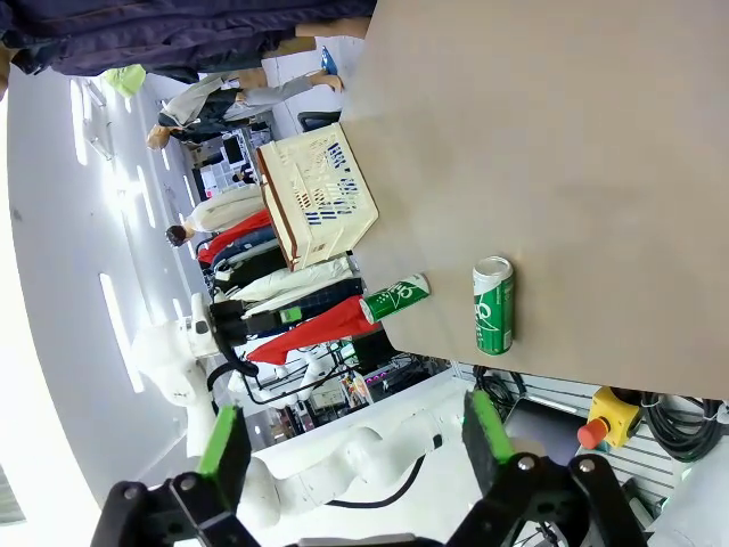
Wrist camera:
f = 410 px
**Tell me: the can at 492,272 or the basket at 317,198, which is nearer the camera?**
Between the can at 492,272 and the basket at 317,198, the one more in the foreground is the can.

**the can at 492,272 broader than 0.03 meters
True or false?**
true

